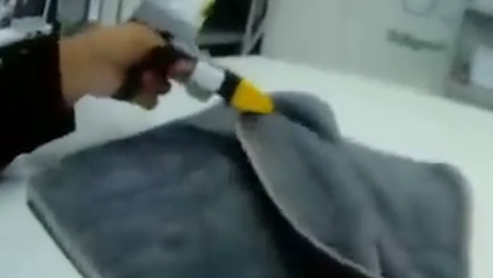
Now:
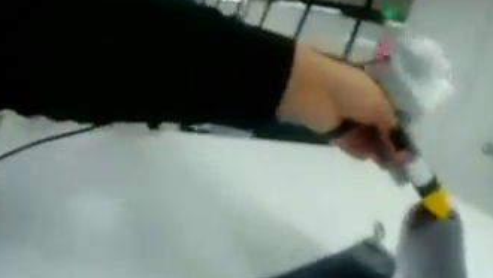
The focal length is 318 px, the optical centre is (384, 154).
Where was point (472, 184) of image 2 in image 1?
[384, 75]
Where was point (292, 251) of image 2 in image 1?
[153, 125]
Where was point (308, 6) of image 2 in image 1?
out of view
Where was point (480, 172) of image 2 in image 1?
[389, 62]
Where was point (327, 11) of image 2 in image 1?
out of view
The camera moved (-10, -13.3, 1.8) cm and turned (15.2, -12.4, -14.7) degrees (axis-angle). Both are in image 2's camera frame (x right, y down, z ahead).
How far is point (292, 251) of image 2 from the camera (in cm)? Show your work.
Same point in image 1: (153, 125)
Lens distortion: too large to triangulate
Estimated depth: about 38.4 cm
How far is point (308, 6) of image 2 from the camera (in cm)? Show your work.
Same point in image 1: out of view, so can't triangulate
Estimated depth: about 450.7 cm
